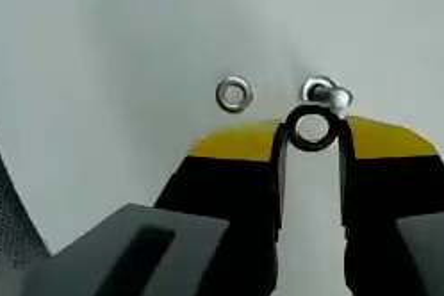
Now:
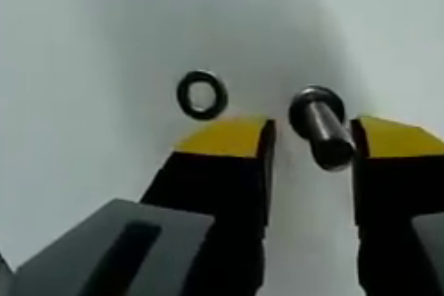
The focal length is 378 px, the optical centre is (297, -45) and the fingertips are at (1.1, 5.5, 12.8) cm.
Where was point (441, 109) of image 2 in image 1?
[427, 108]
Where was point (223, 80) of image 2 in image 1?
[250, 85]
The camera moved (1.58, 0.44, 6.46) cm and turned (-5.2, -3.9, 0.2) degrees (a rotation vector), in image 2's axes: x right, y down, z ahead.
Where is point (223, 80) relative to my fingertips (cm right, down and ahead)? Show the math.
Match in image 1: (250, 85)
Lens distortion: small
With the camera's turn undone = (250, 85) rotated by (5.2, 3.9, -0.2) degrees = (277, 47)
Shift in x = 277 − 223 = 54 px
Pixels from centre = 277 − 297 = -20 px
Depth = (focal length × move right − pixels from centre × move ahead) / shift = (378 × 1.58 − (-20) × 6.46) / 54 = (597.24 − (-129.2)) / 54 = 726.44 / 54 = 13.5 cm
Right of the camera ≈ -2.8 cm
Down from the camera ≈ 4.7 cm
From the fingertips = (right, down, depth) − fingertips = (-2.8, 4.7, 13.5) − (1.1, 5.5, 12.8) = (-3.9, -0.8, 0.7) cm
Would the fingertips close on that exact spot? maybe
